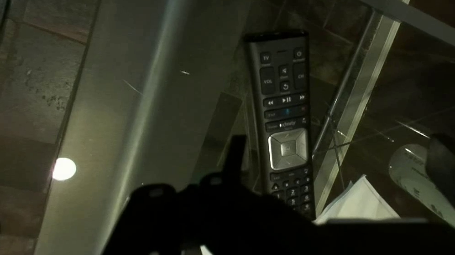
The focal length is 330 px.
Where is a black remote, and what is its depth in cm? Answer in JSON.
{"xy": [277, 49], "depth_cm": 24.9}
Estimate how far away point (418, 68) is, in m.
0.350
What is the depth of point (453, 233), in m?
0.090
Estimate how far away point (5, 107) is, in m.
0.871
